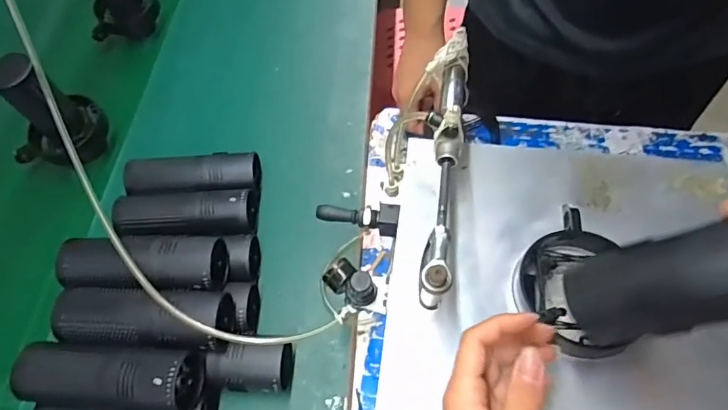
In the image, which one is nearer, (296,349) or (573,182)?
(573,182)

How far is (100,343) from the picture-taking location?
18.19 inches

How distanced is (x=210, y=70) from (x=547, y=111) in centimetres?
50.3

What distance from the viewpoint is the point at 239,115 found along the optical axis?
2.303 ft

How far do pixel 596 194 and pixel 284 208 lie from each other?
36.7 cm

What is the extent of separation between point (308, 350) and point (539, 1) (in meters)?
0.49

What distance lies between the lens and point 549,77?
0.63 meters

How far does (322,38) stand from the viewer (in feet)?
2.54

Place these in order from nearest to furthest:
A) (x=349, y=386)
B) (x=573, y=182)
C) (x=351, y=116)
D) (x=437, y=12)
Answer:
(x=573, y=182) → (x=349, y=386) → (x=437, y=12) → (x=351, y=116)

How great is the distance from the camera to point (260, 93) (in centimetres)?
72.3

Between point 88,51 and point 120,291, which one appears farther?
point 88,51

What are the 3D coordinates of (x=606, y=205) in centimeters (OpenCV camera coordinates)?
(22.0, 0.1, 44.2)

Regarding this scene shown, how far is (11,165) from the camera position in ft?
2.24

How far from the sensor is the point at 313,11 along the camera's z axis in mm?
814

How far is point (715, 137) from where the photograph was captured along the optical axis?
0.67 m

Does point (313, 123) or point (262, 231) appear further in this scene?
point (313, 123)

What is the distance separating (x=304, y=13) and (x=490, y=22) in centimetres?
32.9

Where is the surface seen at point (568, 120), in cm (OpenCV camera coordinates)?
(28.6, -11.8, 68.0)

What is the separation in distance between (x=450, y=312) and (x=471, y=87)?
398 mm

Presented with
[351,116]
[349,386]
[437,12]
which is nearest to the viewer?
[349,386]

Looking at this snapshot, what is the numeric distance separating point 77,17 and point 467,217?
85.0 cm

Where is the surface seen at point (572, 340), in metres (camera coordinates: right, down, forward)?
(0.156, 0.102, 0.366)

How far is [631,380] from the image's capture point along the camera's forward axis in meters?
0.36
